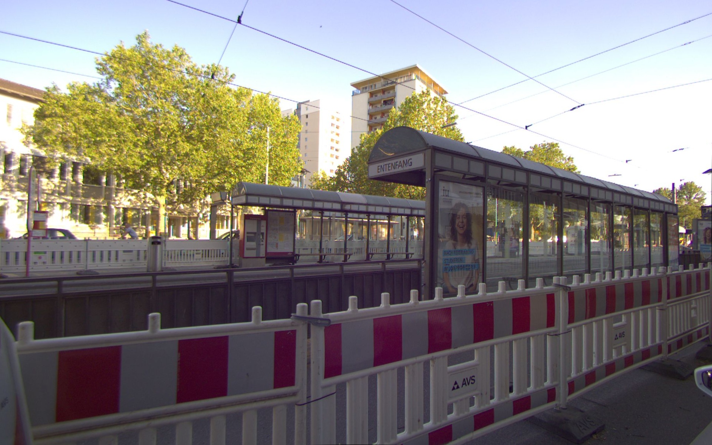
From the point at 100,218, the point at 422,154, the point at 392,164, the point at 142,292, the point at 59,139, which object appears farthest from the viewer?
the point at 100,218

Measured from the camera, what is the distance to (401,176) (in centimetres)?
747

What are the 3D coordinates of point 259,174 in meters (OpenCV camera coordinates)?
(-11.01, -5.33, 40.34)

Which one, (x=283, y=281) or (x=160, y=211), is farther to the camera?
(x=160, y=211)

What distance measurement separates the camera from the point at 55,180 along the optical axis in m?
32.5

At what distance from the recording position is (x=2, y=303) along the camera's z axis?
703cm

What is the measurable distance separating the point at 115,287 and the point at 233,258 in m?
4.96

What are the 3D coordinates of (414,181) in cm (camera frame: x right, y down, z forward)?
(118, -89, 768)

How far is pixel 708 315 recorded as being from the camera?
4.71 meters

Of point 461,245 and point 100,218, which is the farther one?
point 100,218

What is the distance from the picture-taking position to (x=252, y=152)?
3223 cm

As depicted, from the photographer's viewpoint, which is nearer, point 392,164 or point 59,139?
point 392,164

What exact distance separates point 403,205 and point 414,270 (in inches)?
461

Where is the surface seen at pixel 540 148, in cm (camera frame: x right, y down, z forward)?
(3109, -1264, 6245)

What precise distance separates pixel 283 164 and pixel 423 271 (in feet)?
115

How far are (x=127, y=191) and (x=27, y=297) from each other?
1389 inches

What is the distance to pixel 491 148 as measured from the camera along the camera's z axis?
716 cm

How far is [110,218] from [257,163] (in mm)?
15741

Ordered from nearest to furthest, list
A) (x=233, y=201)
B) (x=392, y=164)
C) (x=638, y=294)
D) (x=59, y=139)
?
(x=638, y=294) < (x=392, y=164) < (x=233, y=201) < (x=59, y=139)

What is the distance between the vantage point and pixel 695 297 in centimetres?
492

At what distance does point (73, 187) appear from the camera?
33778 millimetres

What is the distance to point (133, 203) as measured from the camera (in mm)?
38465

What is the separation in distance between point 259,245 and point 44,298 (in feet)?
22.5
